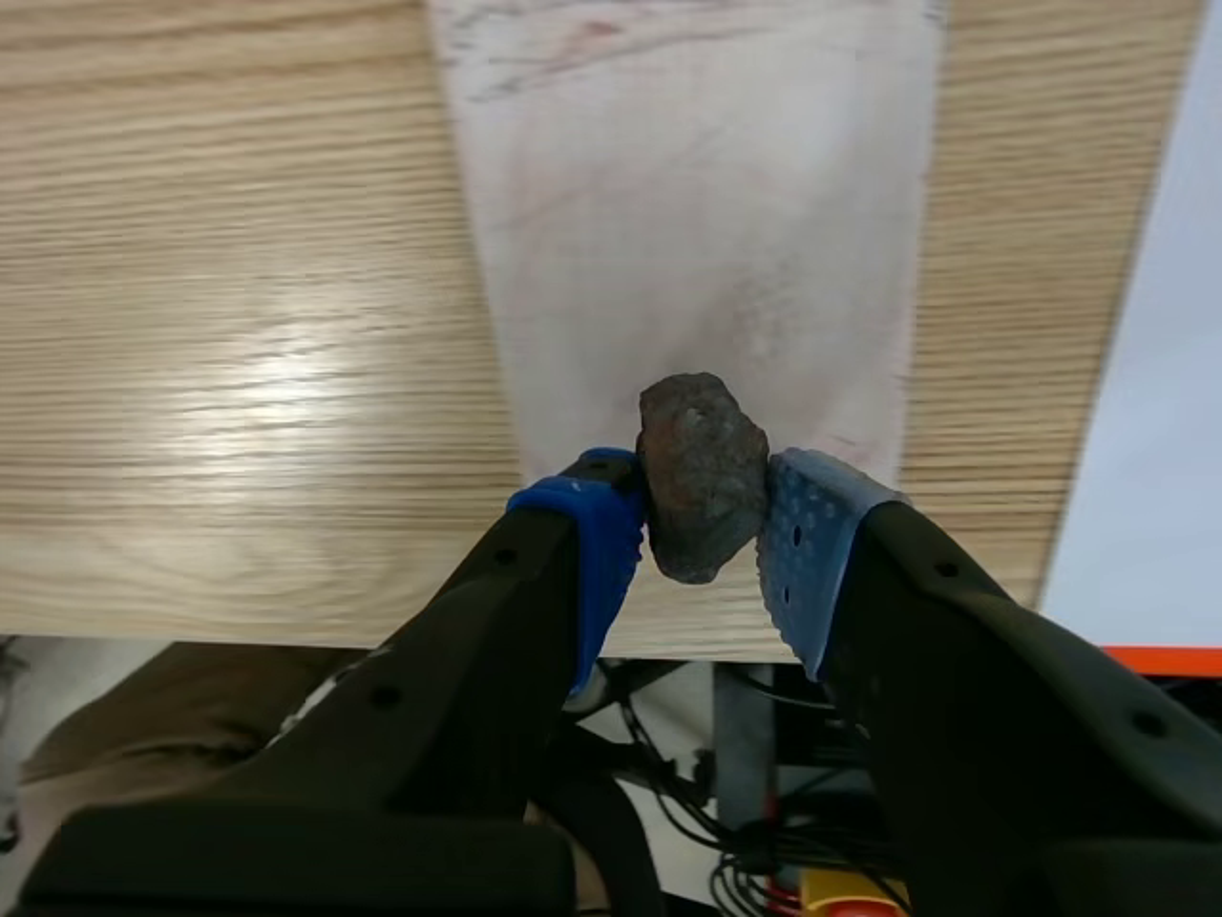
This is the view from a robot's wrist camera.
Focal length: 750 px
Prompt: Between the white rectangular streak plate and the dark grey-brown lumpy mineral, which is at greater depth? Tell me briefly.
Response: The dark grey-brown lumpy mineral, by depth.

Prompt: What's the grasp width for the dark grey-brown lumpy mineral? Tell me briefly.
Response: I'd estimate 21 mm.

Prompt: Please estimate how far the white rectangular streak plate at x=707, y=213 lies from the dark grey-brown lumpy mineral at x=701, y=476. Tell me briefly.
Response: Looks like 44 mm.

